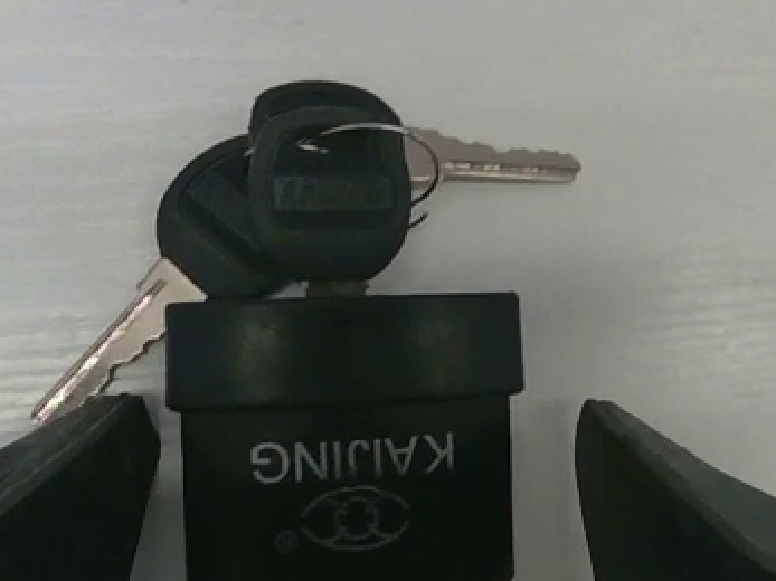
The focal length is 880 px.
1. With the black padlock as the reference, is the key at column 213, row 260 to its left or right in the image?
left
2. In image coordinates, must the black padlock move up or down to reach the key?
up
